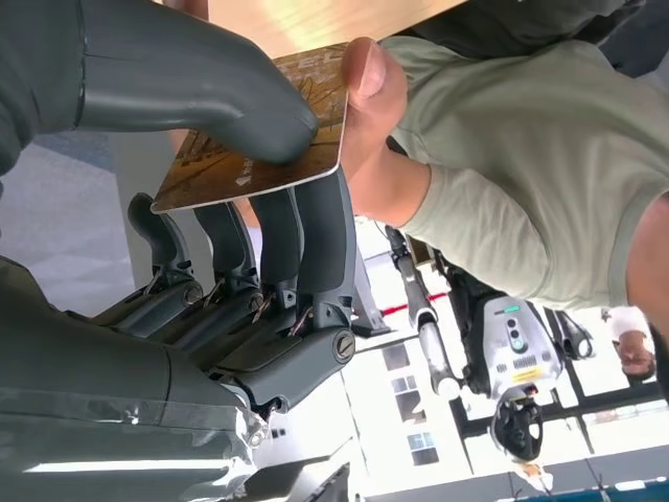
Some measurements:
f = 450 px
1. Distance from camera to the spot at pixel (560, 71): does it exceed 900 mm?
no
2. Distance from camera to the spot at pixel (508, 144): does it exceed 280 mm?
yes
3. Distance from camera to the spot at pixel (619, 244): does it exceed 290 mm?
yes
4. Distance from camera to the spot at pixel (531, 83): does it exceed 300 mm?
yes
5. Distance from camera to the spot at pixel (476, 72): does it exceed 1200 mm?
no
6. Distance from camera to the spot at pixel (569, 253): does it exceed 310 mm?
yes
